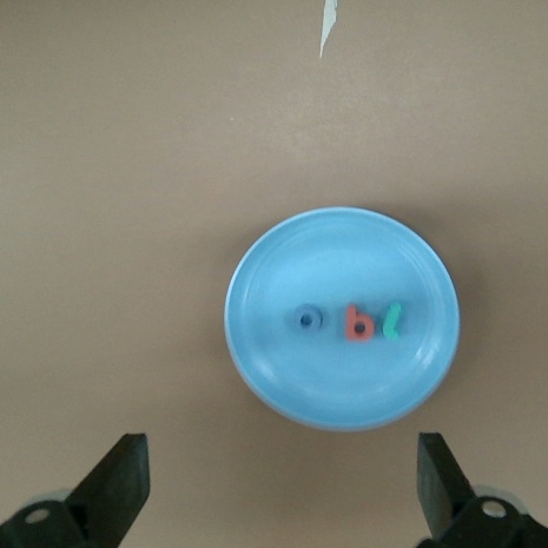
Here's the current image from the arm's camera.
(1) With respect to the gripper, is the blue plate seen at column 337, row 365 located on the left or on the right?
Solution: right
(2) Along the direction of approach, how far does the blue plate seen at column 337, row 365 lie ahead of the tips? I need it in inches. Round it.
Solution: around 10 in
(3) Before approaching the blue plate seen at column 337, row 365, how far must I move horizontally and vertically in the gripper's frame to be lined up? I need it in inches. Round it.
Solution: right by 1 in and down by 2 in
